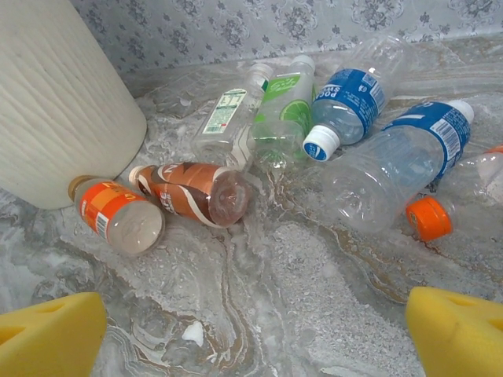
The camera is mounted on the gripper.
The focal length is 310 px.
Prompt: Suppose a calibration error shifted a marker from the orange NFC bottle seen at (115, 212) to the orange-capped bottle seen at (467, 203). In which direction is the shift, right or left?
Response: Right

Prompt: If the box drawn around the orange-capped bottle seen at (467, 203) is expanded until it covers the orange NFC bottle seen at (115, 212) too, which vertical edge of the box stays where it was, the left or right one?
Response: Right

